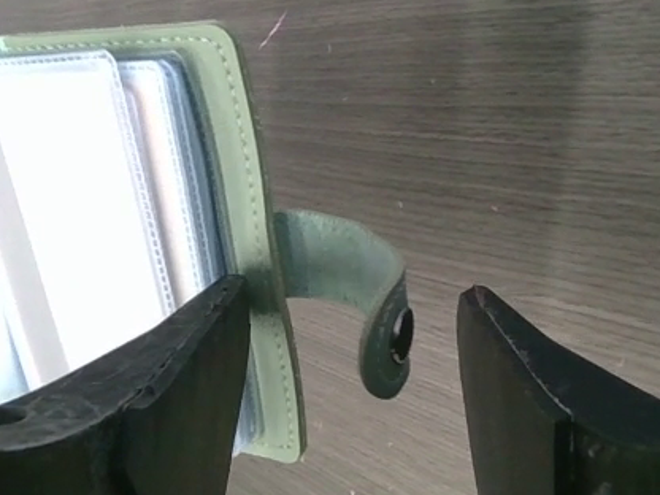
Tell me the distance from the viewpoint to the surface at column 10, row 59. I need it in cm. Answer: Approximately 14.4 cm.
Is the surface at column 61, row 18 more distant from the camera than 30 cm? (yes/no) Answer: Yes.
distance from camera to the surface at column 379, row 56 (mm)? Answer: It's about 273 mm away.
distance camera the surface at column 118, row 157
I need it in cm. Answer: Estimated at 13.7 cm.
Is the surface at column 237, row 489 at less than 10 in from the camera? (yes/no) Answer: No.
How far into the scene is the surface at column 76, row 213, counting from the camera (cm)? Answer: 15.0 cm or so.
